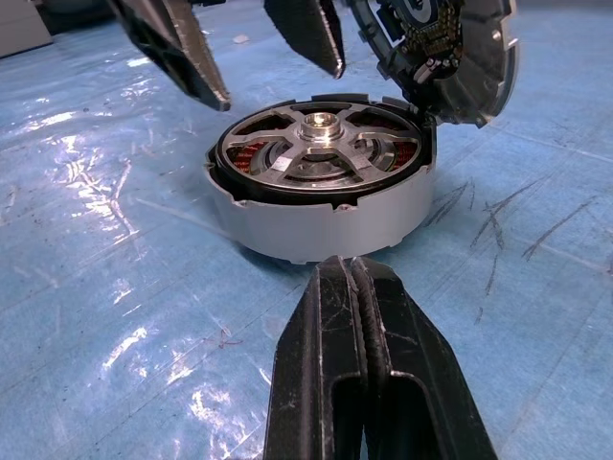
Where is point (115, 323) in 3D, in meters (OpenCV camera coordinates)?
(-0.069, 0.033, 0.138)

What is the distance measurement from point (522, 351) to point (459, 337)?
0.017 metres

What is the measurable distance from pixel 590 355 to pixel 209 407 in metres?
0.109

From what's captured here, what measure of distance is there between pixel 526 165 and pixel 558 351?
100mm

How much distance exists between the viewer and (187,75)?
0.382ft

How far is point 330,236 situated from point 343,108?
0.239 ft

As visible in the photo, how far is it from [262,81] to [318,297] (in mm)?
292

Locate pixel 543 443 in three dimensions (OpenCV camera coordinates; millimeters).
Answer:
(58, 50, 90)

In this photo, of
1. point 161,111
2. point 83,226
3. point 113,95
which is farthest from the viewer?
point 113,95

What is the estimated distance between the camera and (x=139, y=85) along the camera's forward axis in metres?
0.367

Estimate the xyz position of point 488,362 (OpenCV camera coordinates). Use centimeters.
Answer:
(5.3, 3.6, 10.7)

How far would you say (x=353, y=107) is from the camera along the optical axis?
0.163 meters

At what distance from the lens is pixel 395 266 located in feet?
0.460

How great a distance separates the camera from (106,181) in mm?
223

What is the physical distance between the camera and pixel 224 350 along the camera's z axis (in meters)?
0.125

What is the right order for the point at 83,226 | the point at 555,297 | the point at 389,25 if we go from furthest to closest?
the point at 83,226, the point at 389,25, the point at 555,297

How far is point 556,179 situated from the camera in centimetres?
16.4

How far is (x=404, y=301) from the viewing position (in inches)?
2.96

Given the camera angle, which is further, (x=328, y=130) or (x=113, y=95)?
(x=113, y=95)

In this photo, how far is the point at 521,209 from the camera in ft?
0.501

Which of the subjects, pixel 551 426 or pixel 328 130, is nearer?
pixel 551 426

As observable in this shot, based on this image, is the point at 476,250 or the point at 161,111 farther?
the point at 161,111

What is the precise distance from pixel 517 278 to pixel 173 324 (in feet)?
0.395
